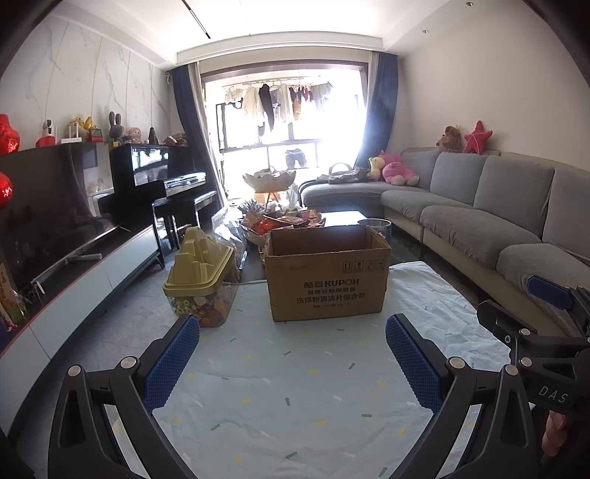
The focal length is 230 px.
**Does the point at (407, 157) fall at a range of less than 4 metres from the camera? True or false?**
True

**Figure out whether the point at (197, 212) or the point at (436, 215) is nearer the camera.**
The point at (436, 215)

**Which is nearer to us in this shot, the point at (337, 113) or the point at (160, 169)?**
The point at (160, 169)

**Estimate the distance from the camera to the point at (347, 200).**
2.06 metres

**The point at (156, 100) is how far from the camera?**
1.97 metres

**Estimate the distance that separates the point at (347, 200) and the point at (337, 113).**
2.25 metres

